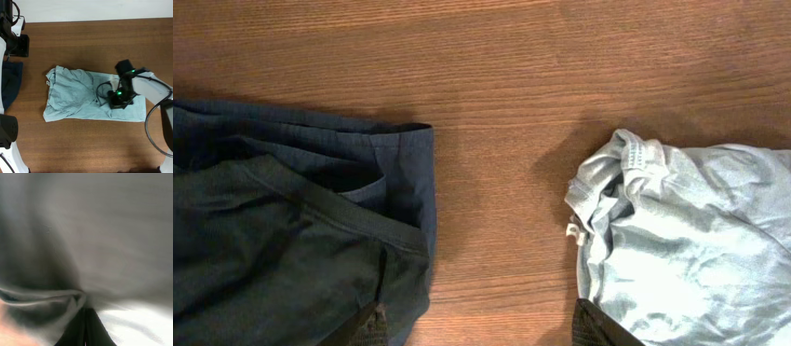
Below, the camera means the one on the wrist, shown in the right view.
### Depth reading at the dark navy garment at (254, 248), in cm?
27.4

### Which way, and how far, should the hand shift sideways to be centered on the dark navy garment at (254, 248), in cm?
17.9 left

